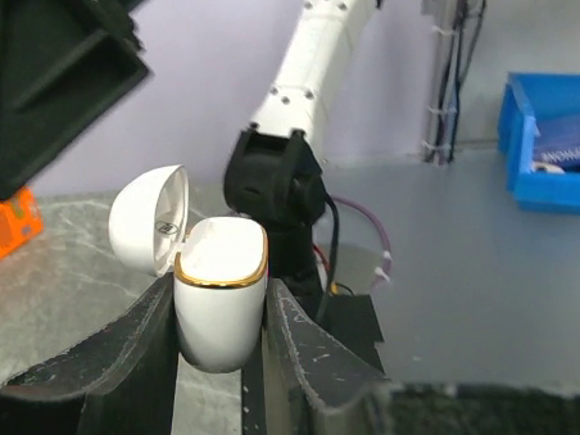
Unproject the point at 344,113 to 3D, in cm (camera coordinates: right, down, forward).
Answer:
(8.0, -15.5, 76.3)

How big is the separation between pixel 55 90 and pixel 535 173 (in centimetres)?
54.4

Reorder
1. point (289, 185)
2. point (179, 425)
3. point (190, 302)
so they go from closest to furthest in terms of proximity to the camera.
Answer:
point (190, 302) → point (179, 425) → point (289, 185)

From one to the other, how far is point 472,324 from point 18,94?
1.343 feet

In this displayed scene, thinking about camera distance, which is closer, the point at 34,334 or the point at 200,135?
the point at 34,334

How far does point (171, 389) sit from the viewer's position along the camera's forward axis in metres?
0.12

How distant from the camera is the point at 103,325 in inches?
18.48

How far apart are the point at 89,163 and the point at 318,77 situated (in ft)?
1.46

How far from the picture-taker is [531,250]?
1.834 feet

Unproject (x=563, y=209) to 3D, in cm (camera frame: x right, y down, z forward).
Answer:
(31.8, -0.9, 61.2)

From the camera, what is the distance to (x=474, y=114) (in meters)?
0.83

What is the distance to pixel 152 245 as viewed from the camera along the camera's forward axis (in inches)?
4.42

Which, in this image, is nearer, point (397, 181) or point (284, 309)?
point (284, 309)

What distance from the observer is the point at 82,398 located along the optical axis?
5.8cm

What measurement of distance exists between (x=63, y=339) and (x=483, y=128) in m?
0.70

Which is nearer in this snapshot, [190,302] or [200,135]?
[190,302]

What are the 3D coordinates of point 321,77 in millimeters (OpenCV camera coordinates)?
(28, -127, 462)

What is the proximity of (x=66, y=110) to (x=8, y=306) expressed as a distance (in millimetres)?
388

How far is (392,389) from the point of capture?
3.5 cm

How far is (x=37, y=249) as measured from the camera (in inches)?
23.34

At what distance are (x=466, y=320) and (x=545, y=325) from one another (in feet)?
0.22

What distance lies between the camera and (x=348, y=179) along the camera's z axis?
0.73m

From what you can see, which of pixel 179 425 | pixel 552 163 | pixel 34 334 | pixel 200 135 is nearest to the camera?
pixel 179 425
